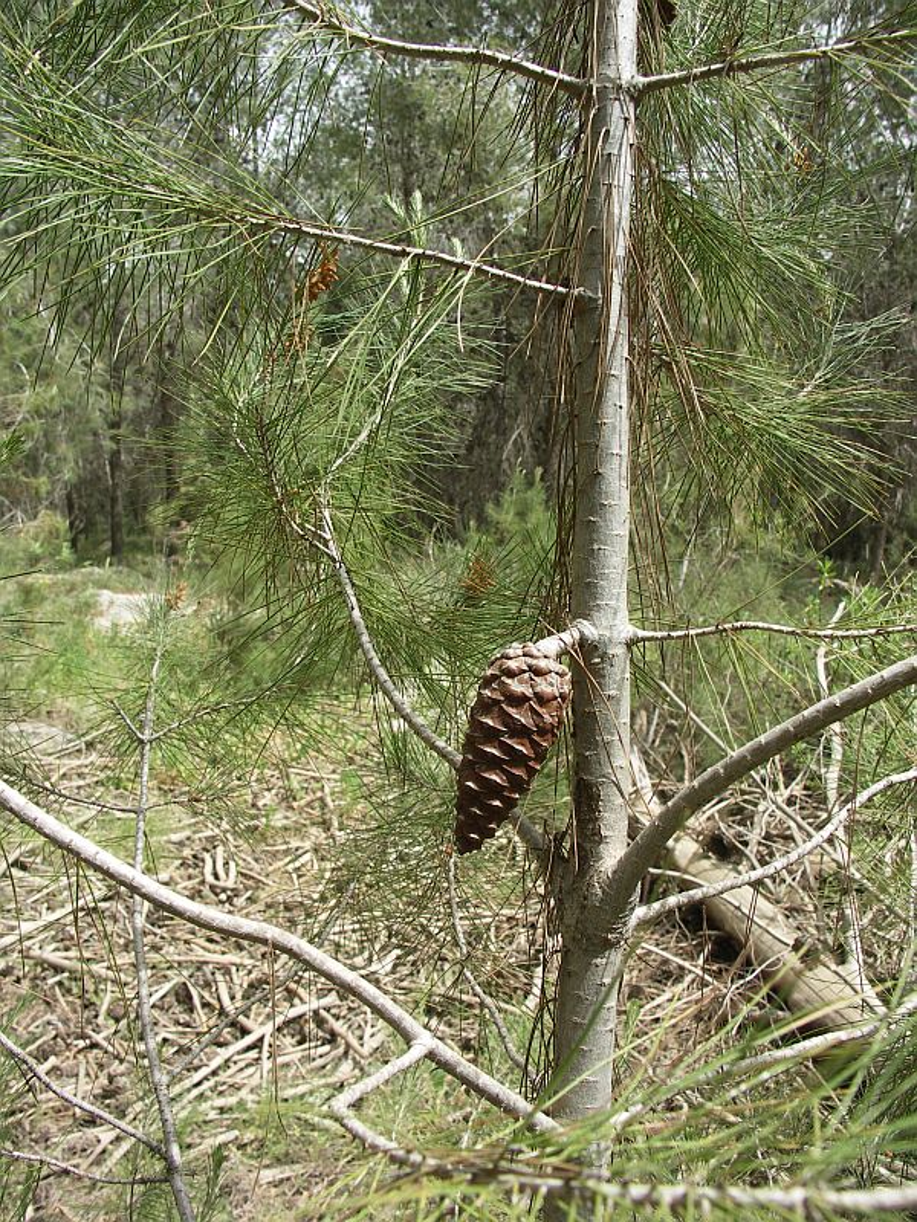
1. Give the depth of the bare branch at pixel column 402, row 252 relative to the camera. Answer in a sentence.
Along the camera's viewing axis, the bare branch at pixel column 402, row 252 is 95.4 cm out.
2. Give the depth of pixel column 615, row 356 relative to the camera. Answer in a sentence.
Along the camera's viewing axis, pixel column 615, row 356 is 97.8 cm out.
3. Give the depth of the twig at pixel column 833, row 801 relative to the camera. Answer in a sentence.
Along the camera's viewing axis, the twig at pixel column 833, row 801 is 148.6 cm out.
4. Give the depth of pixel column 769, row 422 relative to the camera. Answer in a sentence.
Along the camera's viewing axis, pixel column 769, row 422 is 118.4 cm out.
5. Give the depth of pixel column 265, row 1005 relative to the camera. Answer in a sentence.
Along the camera's viewing axis, pixel column 265, row 1005 is 200.6 cm out.
6. Give the depth of pixel column 575, row 883 relative to the camera. Answer in a sentence.
Along the camera's viewing axis, pixel column 575, row 883 is 98.6 cm out.
7. Measure how far the bare branch at pixel column 402, row 252 and the twig at pixel column 833, row 801 are from each other. Answer in a sentence.
Taking depth into account, the bare branch at pixel column 402, row 252 and the twig at pixel column 833, row 801 are 85.2 cm apart.
